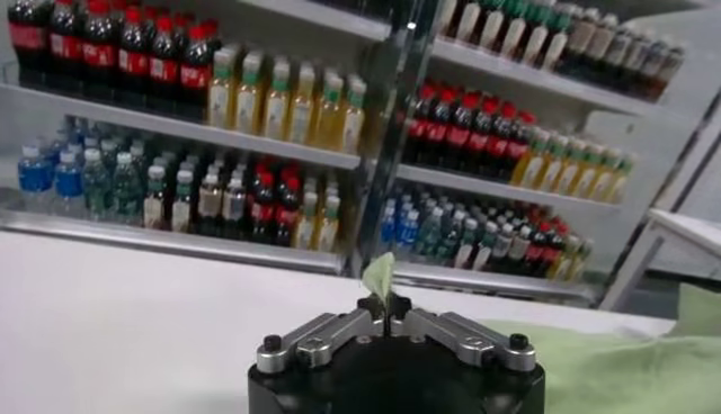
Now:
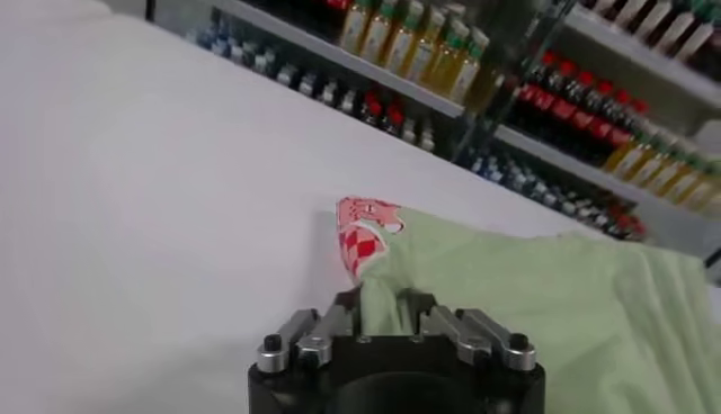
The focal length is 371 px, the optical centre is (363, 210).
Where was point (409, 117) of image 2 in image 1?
[309, 176]
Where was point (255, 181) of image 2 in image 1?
out of view
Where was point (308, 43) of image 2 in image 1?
[172, 129]
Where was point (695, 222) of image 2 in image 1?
[608, 208]
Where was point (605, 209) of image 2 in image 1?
[526, 218]
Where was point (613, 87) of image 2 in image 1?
[498, 104]
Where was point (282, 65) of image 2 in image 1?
[155, 155]
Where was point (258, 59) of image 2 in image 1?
[121, 156]
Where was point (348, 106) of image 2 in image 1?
[238, 183]
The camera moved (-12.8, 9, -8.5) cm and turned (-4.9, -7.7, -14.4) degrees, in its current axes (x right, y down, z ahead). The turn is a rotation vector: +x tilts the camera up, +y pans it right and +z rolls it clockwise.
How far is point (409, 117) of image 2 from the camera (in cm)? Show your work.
Match in image 1: (309, 176)
Lens distortion: small
Without the rotation = (309, 176) rotated by (4.9, 7.7, 14.4) degrees = (373, 138)
Disparity in x = 373 - 409 = -36 px
Pixels from centre = 373 - 363 = 10 px
Depth = (focal length * move right - pixels from centre * move ahead) / disparity = (371 * (-12.8) - 10 * (-8.5)) / (-36) = (-4748.8 - (-85)) / (-36) = -4663.8 / (-36) = 129.6 cm
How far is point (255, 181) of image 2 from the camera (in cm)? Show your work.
Match in image 1: out of view, so can't triangulate
Estimated depth: about 28.7 cm
